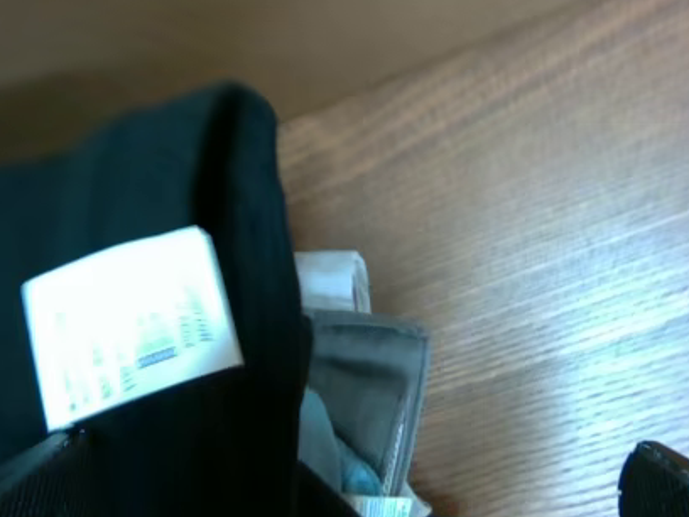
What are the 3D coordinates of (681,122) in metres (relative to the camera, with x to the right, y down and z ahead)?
(0.162, -0.065, 0.257)

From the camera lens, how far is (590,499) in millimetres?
243

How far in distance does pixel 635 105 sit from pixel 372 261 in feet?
0.496

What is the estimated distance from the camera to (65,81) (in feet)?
0.677

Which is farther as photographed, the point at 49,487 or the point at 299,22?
the point at 299,22

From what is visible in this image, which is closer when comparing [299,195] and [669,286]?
[669,286]

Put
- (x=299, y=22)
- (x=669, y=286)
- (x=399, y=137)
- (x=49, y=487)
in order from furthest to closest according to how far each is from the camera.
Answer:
(x=399, y=137) > (x=669, y=286) > (x=299, y=22) > (x=49, y=487)

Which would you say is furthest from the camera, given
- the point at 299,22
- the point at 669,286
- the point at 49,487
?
the point at 669,286

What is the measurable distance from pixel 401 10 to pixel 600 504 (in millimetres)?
236

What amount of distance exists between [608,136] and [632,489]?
217 mm

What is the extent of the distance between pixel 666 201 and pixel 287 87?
18.9 cm

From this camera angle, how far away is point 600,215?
0.854 ft

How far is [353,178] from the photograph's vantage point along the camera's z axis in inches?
11.64

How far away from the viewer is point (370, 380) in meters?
0.208

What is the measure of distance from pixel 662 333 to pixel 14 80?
28.4 centimetres

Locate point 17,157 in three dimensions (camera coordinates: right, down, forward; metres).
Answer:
(-0.145, -0.045, 0.248)

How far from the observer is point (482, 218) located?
275mm

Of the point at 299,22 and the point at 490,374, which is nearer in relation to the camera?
the point at 299,22

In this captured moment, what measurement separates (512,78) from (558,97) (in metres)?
0.025

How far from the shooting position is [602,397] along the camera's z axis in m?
0.248

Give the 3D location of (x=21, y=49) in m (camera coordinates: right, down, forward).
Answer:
(-0.106, -0.068, 0.184)

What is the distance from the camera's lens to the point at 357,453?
190mm

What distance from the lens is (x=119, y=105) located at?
0.235m
